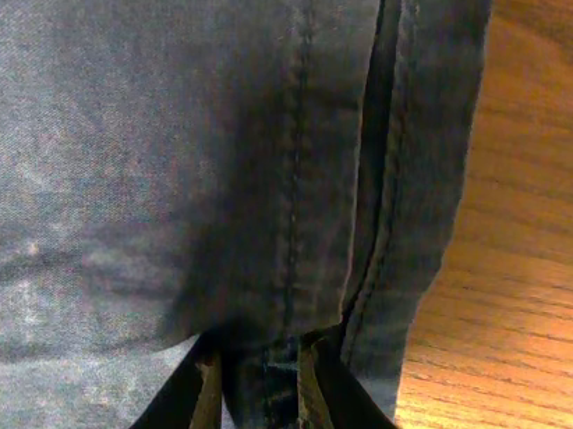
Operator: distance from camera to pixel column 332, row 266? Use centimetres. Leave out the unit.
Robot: 8.9
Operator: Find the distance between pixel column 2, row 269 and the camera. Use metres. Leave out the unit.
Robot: 0.096
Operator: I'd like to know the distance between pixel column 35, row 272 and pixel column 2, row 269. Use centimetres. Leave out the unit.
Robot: 0.8
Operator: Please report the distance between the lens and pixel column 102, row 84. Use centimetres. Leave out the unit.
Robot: 8.3
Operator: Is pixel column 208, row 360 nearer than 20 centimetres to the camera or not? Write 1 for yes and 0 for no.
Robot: 1
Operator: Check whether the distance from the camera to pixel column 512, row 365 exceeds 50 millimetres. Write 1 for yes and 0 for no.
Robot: 1
